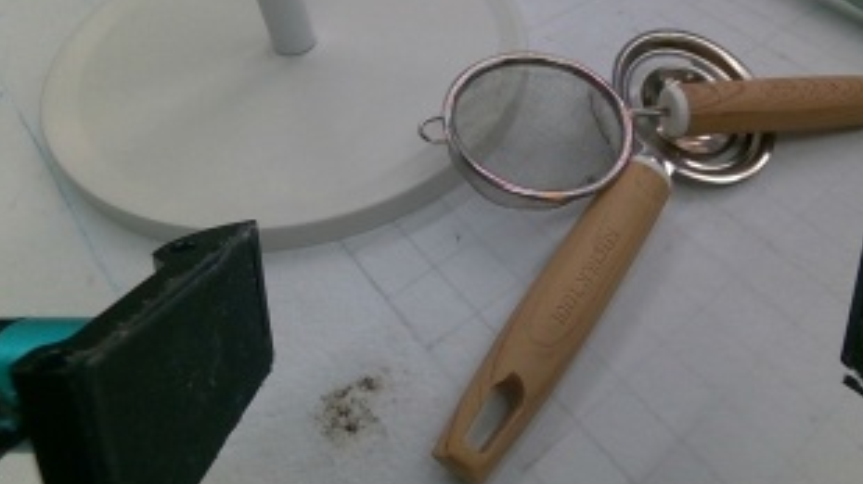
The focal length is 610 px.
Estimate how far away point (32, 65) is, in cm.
27.9
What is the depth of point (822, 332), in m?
0.195
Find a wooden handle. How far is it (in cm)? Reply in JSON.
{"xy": [780, 104], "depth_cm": 23.0}
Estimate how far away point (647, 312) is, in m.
0.200
